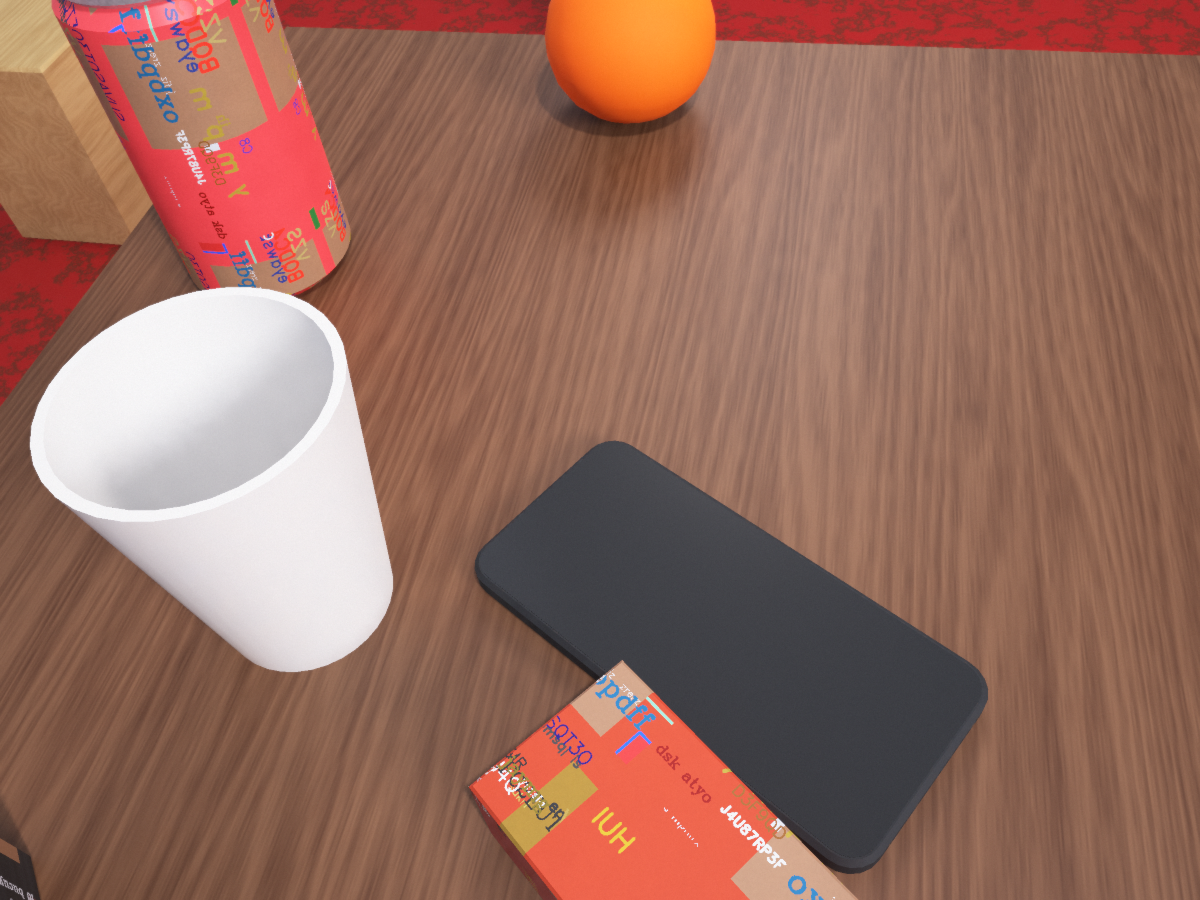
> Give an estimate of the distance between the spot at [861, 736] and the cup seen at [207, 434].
7.9 in.
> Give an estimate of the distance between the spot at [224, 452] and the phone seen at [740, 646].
6.3 in.
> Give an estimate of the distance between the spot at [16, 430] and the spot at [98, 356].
5.7 in.
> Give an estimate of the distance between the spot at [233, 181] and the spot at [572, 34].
6.2 in.
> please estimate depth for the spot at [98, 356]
10.0 in.
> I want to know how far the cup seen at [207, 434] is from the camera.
11.3 in.
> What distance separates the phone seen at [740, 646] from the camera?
11.1 in.
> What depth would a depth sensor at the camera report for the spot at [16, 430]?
14.5 in.
